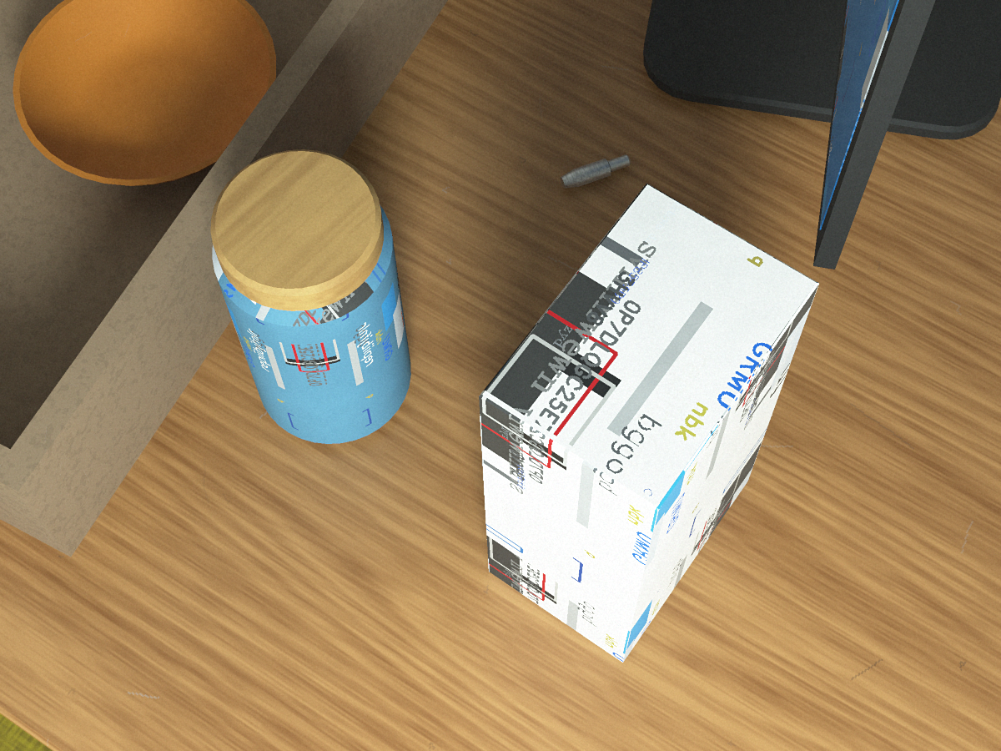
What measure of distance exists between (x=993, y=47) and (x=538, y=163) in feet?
0.741

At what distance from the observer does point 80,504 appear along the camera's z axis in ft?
2.069

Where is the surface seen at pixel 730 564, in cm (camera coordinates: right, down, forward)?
(9.5, 7.8, 64.0)

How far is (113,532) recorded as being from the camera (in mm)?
649

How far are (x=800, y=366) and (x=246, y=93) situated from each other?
28.7 centimetres

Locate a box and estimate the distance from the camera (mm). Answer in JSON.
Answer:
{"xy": [635, 415], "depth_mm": 478}

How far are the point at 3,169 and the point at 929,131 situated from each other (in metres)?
0.433

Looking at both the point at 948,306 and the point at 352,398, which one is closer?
the point at 352,398

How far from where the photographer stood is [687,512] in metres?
0.533

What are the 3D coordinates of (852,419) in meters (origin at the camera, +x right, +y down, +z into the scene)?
(0.152, 0.019, 0.667)

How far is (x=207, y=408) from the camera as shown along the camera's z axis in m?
0.673

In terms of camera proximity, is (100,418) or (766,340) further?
(100,418)

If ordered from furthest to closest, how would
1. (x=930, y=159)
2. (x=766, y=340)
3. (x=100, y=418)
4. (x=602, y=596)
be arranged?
(x=930, y=159)
(x=100, y=418)
(x=602, y=596)
(x=766, y=340)

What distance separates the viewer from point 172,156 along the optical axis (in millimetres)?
721

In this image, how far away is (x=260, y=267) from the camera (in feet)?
1.799

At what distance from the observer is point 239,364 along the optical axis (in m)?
0.682

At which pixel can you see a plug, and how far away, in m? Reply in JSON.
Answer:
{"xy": [593, 171], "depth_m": 0.714}

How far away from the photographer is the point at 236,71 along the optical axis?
28.99 inches

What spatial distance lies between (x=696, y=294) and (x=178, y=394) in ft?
0.891
